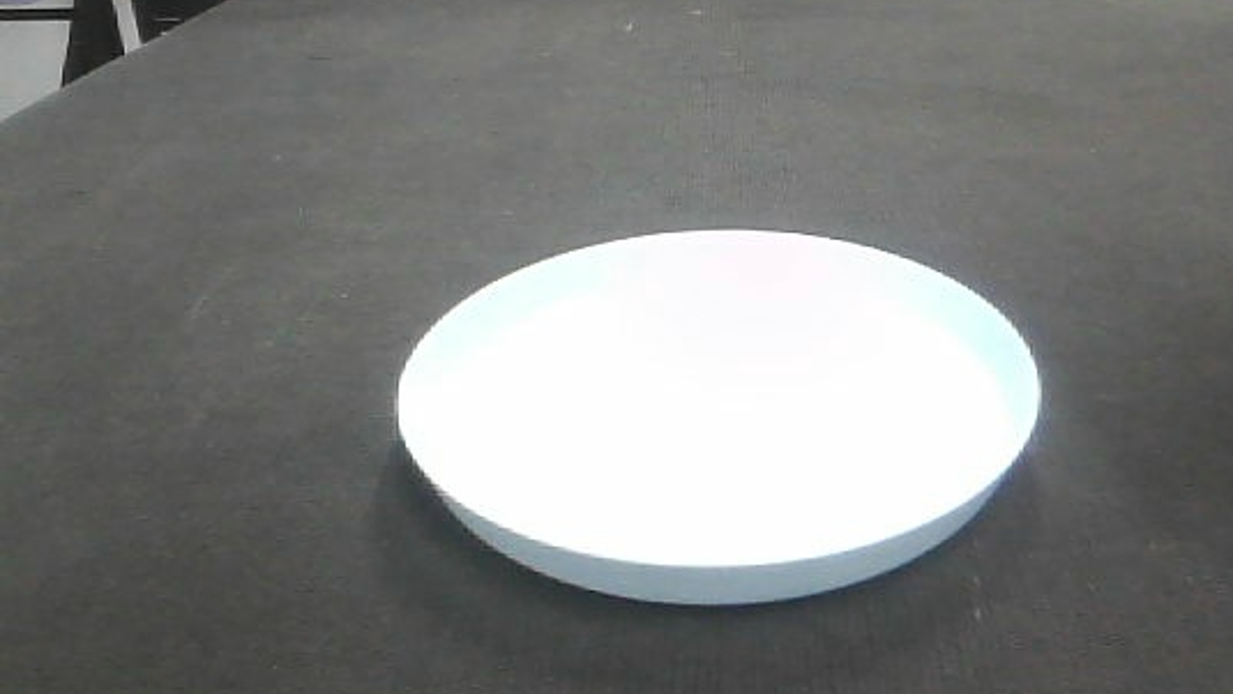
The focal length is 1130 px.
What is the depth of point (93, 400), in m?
0.36
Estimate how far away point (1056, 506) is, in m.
0.30
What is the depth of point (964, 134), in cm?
58.8
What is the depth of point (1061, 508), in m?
0.30
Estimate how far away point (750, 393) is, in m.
0.35
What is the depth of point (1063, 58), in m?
0.71
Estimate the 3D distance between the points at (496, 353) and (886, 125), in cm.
30.4
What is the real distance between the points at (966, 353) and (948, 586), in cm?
10.2
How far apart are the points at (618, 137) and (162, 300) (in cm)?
23.9
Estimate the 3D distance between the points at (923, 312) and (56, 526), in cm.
26.4
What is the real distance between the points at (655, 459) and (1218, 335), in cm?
20.6
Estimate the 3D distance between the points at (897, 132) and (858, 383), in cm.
26.8
